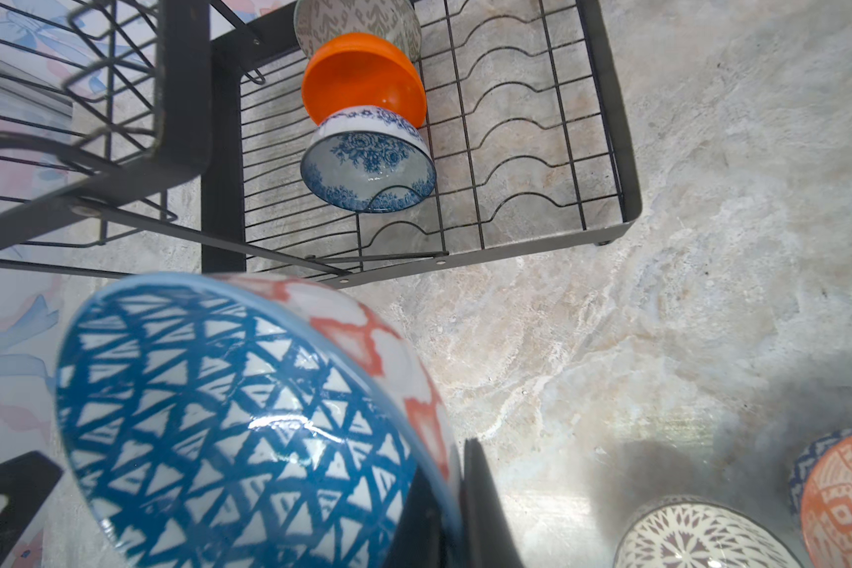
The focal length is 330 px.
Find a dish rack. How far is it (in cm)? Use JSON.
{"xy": [186, 106], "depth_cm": 12.1}
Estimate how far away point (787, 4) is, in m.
0.286
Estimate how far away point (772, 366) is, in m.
0.260
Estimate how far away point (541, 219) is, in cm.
31.8
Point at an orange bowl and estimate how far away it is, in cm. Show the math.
Pixel: (358, 71)
Endpoints: (303, 77), (420, 80)
Apparent size = √((420 − 303)² + (80 − 77)²) = 117 px
Physical size ≈ 10.1 cm
Depth = focal length × physical size ÷ apparent size = 330 × 10.1 ÷ 117 = 28.5 cm
